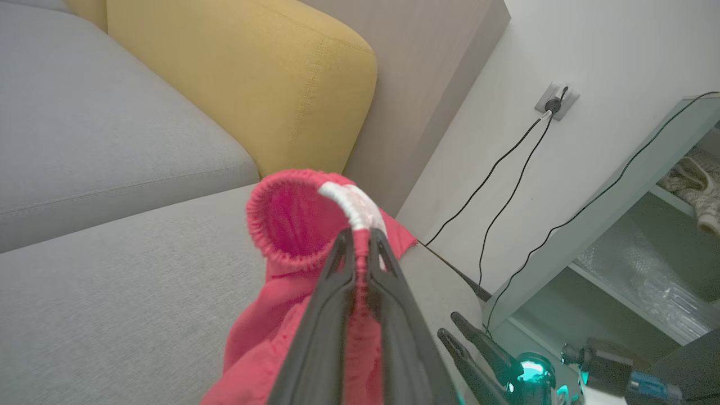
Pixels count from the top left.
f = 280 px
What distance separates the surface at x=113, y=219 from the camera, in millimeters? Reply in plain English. Seen from the camera, the surface at x=113, y=219 lies at a depth of 468 mm.
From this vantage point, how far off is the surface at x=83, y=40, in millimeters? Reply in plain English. The camera sees the surface at x=83, y=40 at a depth of 843 mm.
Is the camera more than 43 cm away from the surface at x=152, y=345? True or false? False.
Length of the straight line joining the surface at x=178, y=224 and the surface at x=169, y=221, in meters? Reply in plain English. The distance of the surface at x=178, y=224 from the surface at x=169, y=221 is about 0.016 m.
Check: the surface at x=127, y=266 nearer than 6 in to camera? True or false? False.
